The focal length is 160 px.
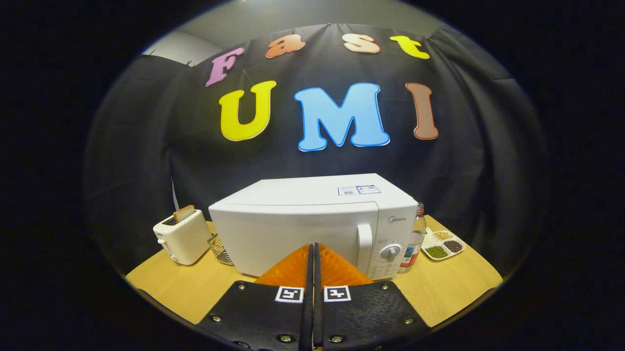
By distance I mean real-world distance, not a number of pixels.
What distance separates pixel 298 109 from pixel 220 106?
435 millimetres

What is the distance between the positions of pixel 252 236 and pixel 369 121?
565 millimetres

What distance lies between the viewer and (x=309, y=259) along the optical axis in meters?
0.11

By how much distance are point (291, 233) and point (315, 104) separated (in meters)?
0.55

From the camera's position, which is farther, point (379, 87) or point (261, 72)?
point (261, 72)

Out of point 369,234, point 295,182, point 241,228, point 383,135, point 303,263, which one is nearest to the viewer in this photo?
point 303,263

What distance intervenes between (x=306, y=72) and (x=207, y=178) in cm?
75.6

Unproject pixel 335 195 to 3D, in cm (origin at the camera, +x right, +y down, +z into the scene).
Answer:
(3.6, 3.0, 30.3)

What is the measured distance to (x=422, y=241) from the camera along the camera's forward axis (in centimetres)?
26.8

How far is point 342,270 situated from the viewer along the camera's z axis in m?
0.09

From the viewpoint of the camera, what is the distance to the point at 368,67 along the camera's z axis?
0.48 m

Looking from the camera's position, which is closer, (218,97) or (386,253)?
(386,253)

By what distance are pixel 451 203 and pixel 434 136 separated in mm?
339

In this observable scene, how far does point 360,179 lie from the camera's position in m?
0.43

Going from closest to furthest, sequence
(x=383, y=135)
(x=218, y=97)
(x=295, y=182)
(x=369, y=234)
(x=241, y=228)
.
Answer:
(x=369, y=234), (x=241, y=228), (x=295, y=182), (x=383, y=135), (x=218, y=97)

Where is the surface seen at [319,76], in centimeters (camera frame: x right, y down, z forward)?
(0.9, -51.4, 53.6)

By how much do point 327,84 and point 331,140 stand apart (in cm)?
28.2

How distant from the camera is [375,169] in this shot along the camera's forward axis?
0.58 m

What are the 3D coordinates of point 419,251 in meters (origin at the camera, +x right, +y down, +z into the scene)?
(0.232, 0.181, 0.276)

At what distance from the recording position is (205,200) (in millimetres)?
711

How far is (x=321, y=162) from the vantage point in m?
0.62

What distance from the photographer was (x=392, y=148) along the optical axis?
1.795ft

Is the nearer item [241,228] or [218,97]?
[241,228]
